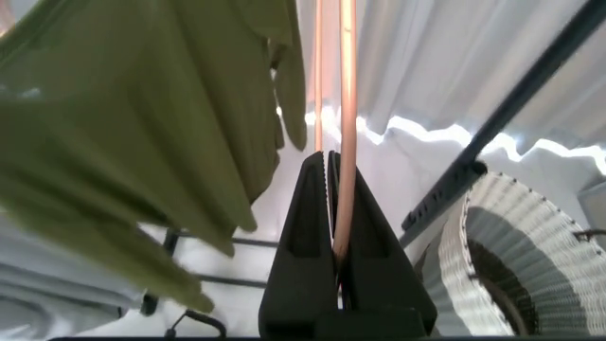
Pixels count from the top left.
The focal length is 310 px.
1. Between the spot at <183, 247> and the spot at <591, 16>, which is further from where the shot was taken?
The spot at <183, 247>
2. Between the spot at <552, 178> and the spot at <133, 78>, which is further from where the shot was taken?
The spot at <552, 178>
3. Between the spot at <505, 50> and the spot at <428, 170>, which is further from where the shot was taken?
The spot at <428, 170>
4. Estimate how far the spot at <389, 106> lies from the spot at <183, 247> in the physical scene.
37.3 in
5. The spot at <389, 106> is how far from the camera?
47.8 in
